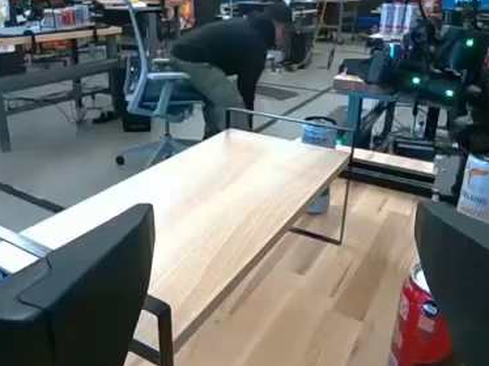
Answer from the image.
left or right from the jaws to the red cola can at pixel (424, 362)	right
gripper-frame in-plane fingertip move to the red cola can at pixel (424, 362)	143 mm right / 240 mm down
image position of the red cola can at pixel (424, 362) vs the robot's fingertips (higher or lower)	lower
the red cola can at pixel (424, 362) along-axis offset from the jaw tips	183 mm
